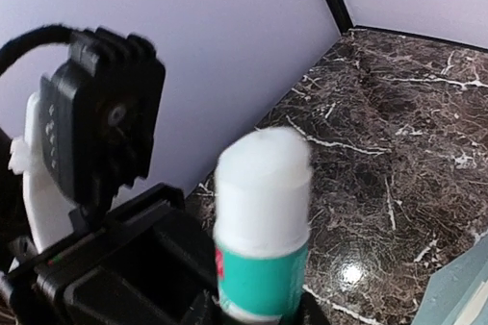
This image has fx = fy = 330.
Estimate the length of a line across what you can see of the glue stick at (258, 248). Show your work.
Real span ≈ 2.1 cm
Edge pixels: (215, 248), (306, 249)
Span in the image = √((306 − 215)² + (249 − 248)²) = 91 px
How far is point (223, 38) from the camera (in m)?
0.620
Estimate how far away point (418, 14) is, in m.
0.594
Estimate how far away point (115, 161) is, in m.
0.102
